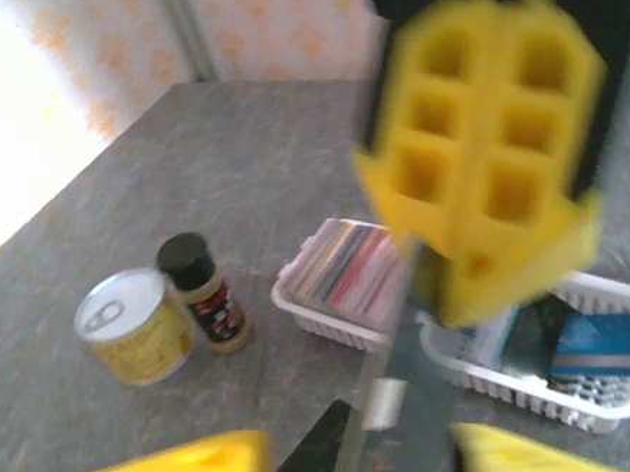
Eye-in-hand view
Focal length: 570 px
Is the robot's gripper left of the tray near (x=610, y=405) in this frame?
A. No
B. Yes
B. Yes
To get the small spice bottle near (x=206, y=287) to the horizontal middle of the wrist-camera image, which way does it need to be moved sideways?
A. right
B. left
A. right
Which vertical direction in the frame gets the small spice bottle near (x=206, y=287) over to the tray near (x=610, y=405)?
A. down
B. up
A. down
